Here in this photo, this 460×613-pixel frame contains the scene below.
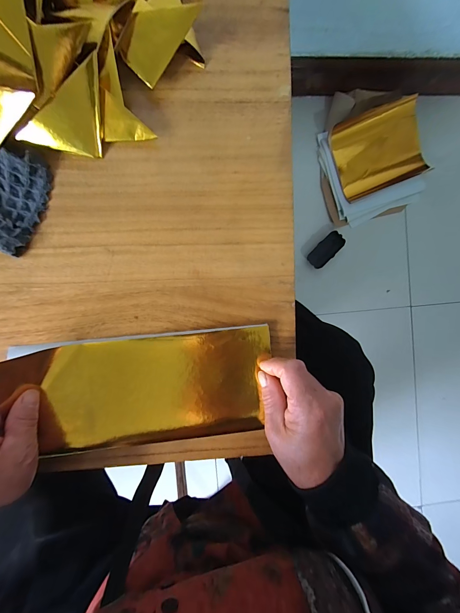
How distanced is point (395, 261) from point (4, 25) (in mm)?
845

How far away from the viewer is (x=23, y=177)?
246mm

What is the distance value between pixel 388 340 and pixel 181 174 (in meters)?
0.805

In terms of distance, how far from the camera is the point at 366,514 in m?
0.222

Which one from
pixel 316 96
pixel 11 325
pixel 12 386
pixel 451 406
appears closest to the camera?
pixel 12 386

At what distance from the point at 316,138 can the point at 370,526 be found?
2.714 ft

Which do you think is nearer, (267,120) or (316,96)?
(267,120)

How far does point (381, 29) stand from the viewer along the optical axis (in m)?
0.557

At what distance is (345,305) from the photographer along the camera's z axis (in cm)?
78.3

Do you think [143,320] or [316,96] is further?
[316,96]

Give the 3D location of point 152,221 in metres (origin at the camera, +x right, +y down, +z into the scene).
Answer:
(-0.077, -0.084, 0.269)

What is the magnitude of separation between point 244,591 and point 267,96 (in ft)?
1.402

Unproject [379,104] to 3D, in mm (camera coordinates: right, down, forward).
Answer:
(401, -541, 729)

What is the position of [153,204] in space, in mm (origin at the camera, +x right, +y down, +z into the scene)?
(-75, -100, 267)

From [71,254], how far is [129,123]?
0.438 ft

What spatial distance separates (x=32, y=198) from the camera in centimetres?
25.4

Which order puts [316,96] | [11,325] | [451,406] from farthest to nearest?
[451,406] → [316,96] → [11,325]

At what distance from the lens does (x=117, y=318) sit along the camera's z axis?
0.881ft

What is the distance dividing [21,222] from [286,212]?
0.253 m

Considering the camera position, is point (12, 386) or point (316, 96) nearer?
point (12, 386)

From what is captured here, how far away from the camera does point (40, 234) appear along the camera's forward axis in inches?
10.21

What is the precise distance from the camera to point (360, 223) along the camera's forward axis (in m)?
0.757

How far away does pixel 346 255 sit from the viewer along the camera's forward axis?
0.737 metres
